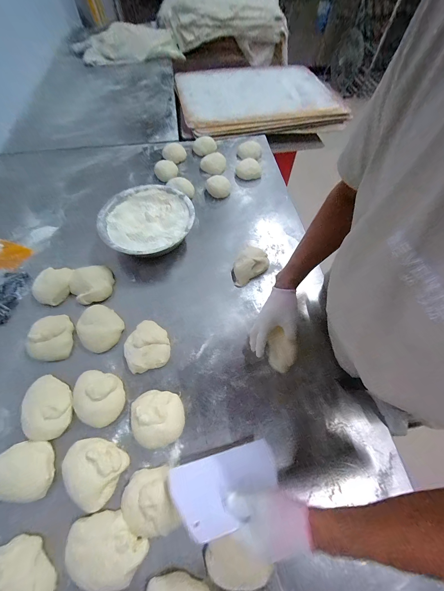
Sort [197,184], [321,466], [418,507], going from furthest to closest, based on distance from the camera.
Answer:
[197,184], [321,466], [418,507]

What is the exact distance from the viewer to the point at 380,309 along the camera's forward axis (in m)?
0.30

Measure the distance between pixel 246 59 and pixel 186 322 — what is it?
2386mm

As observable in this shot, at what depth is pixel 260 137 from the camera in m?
1.00

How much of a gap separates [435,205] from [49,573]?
2.548 feet

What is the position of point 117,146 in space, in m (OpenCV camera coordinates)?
(-0.483, -0.684, 1.048)

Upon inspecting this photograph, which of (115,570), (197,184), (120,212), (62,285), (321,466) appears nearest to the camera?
(115,570)

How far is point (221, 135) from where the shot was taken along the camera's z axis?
3.385 feet

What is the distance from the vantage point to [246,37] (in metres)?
1.83

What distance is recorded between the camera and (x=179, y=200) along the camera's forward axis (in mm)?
740

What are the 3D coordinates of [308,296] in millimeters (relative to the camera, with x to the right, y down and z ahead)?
(293, 3, 772)

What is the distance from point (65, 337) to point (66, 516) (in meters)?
0.37

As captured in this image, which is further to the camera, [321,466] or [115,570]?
[321,466]

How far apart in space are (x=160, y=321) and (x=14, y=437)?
15.67 inches

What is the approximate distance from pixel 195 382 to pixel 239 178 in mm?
764

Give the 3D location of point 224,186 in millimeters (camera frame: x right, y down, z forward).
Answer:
(10, -428, 893)

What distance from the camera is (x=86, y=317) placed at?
2.036 ft

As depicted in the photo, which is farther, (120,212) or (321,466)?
(120,212)

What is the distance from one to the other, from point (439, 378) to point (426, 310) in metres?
0.07

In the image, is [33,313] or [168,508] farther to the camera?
[33,313]

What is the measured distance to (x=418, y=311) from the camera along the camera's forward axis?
25.2 centimetres

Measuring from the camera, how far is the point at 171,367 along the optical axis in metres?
0.57

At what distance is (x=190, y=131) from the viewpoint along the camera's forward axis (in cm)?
106.7
